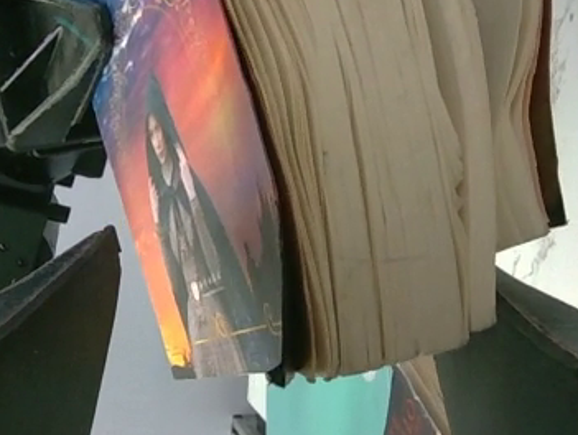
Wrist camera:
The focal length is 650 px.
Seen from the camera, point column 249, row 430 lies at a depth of 82.4 cm.
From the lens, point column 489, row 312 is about 10.0 cm away.
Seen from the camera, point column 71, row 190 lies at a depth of 80.1 cm.
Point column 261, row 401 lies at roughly 77.3 cm from the camera.
